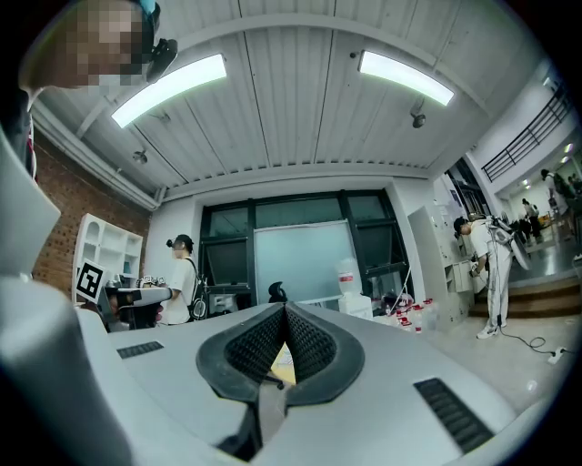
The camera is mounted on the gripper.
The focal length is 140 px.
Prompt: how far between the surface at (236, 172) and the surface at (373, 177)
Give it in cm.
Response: 234 cm.

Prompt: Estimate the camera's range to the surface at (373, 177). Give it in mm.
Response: 2103 mm.

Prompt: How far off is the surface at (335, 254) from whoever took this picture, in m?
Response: 2.12 m.

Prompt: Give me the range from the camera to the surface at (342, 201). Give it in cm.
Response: 234 cm.

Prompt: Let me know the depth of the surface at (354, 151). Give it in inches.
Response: 73 in.

